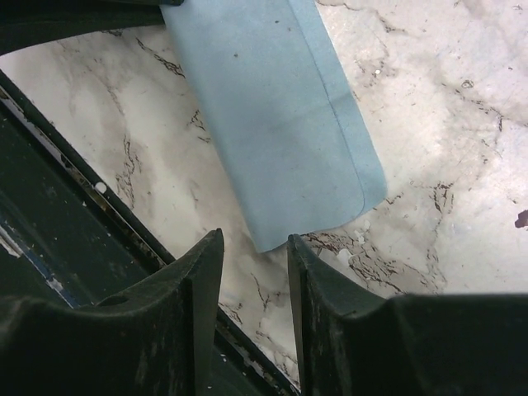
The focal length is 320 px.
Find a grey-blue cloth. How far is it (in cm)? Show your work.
Position in the image: (261, 65)
Edges: (210, 132), (345, 77)
Size in pixels = sqrt((345 - 210)^2 + (132 - 77)^2) = 146 px
Actual size: about 6.9 cm
Distance from the camera = focal length * actual size / size in pixels = 320 * 6.9 / 146 = 15.1 cm
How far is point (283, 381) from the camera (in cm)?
17.9
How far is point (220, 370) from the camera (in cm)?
19.0
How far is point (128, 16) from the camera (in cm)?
13.8
